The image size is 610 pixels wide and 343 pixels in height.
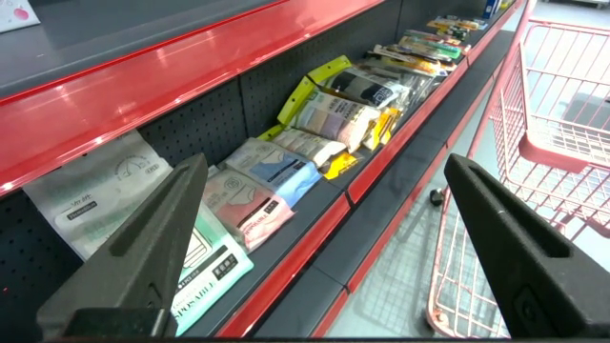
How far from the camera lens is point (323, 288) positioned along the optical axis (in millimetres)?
933

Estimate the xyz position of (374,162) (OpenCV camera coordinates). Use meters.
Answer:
(0.168, -0.031, 0.753)

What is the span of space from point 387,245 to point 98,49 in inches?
43.87

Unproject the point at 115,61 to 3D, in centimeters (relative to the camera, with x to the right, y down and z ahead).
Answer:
(-11.3, -6.8, 18.8)

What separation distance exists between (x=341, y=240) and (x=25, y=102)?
95.6 cm

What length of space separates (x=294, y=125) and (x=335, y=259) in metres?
0.452

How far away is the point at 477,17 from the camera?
4.742 feet

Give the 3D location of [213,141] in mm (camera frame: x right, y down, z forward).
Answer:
(-210, -79, 732)

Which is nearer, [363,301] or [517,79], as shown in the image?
[517,79]

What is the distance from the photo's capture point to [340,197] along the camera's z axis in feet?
2.204

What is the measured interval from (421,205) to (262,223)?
92.0 centimetres

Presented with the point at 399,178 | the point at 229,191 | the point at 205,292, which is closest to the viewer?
the point at 205,292

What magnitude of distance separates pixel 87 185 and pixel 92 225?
6.8 cm

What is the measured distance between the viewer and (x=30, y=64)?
17.4 centimetres

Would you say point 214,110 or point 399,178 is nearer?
point 214,110

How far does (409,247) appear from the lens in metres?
1.159

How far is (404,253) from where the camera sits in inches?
44.81

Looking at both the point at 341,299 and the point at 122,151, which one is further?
the point at 341,299

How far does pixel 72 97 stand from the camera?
0.176m

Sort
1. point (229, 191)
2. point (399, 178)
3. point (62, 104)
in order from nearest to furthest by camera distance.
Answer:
point (62, 104), point (229, 191), point (399, 178)

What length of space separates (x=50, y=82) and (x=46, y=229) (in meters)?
0.460

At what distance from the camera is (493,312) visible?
99.2 cm

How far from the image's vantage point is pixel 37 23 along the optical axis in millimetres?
227
